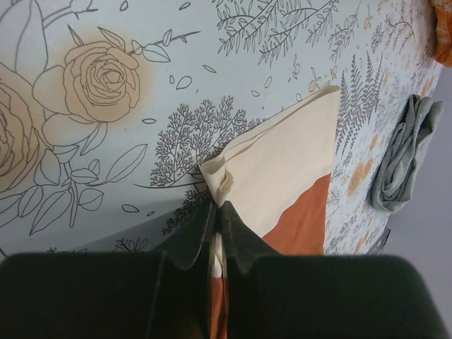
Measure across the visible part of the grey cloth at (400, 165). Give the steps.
Real size ≈ 17.8 cm
Opposite edges: (384, 211), (426, 97)
Size in pixels = √((426 − 384)² + (211 − 97)²) = 121 px
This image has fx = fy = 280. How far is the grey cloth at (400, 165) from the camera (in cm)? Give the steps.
Distance from the camera = focal length × real size ÷ size in pixels = 280 × 17.8 ÷ 121 = 41.2 cm
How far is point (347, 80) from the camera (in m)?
0.232
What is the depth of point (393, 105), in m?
0.368
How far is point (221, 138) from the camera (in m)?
0.142
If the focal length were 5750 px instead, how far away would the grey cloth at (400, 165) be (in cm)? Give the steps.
Distance from the camera = focal length × real size ÷ size in pixels = 5750 × 17.8 ÷ 121 = 845.9 cm
